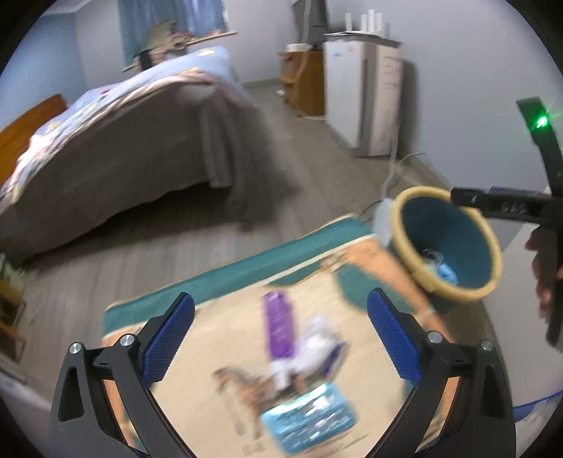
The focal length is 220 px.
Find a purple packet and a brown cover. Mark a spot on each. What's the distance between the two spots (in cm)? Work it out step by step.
Purple packet: at (280, 328), depth ≈ 24.5 cm
Brown cover: at (116, 155), depth ≈ 52.6 cm
Offset across the image ≈ 65.6 cm
Depth offset = 52.6 - 24.5 = 28.1 cm
Straight-line distance = sqrt(offset across the image^2 + depth offset^2) = sqrt(65.6^2 + 28.1^2) = 71.4 cm
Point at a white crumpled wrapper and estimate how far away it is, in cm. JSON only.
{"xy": [317, 344], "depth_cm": 21.5}
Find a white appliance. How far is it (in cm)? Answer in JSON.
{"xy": [362, 95], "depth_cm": 73.3}
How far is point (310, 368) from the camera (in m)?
0.208
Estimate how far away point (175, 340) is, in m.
0.082
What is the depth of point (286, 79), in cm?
132.7
